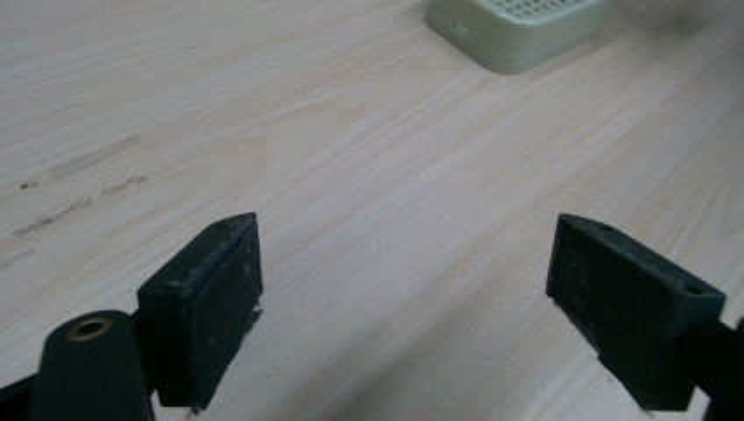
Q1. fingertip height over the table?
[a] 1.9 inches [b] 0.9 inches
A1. [a]

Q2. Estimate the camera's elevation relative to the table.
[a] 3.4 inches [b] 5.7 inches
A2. [b]

